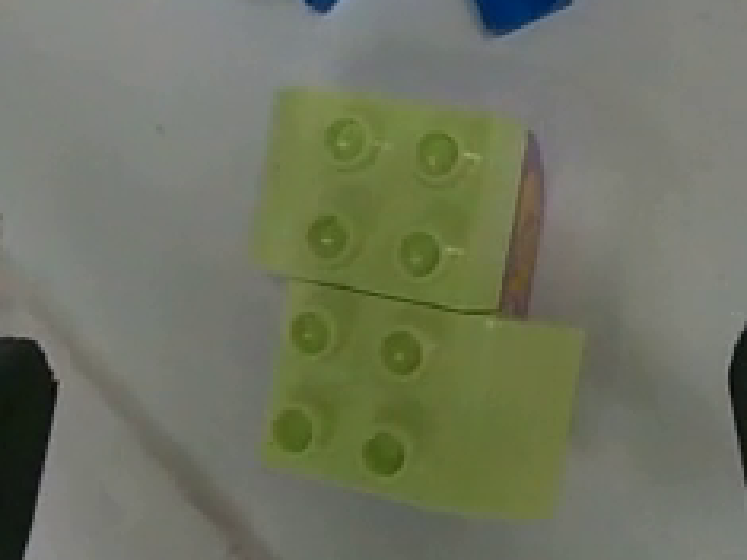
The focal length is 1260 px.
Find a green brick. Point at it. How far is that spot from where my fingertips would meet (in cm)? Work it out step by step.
Where the fingertips would meet: pixel (387, 359), depth ≈ 14.9 cm
Green brick: pixel (430, 408), depth ≈ 20.2 cm
Ahead = object depth − fingertip depth = 20.2 − 14.9 = 5.3 cm
Right of the fingertips ≈ 0.5 cm
Down from the fingertips ≈ 1.5 cm
Straight-line distance = √(ahead² + right² + down²) = √(5.3² + 0.5² + 1.5²) = 5.5 cm
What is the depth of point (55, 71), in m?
0.273
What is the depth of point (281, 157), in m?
0.213
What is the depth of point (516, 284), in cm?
21.8
